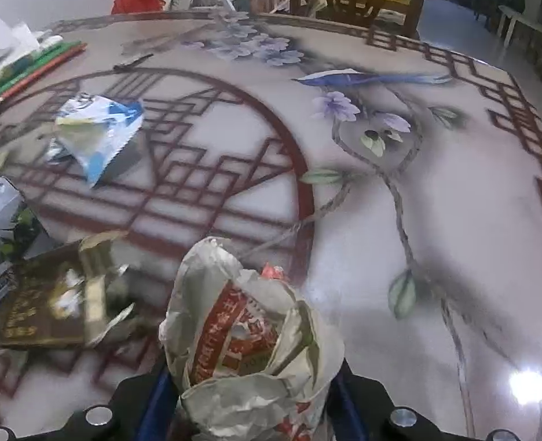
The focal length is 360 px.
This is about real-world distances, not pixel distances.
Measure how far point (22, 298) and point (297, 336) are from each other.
0.151 m or so.
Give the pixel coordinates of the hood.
No hood in view, so I can't say.
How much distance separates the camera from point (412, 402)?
It's about 0.144 m away.
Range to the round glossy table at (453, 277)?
Depth: 0.191 m.
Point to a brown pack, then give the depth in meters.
(54, 301), 0.146 m
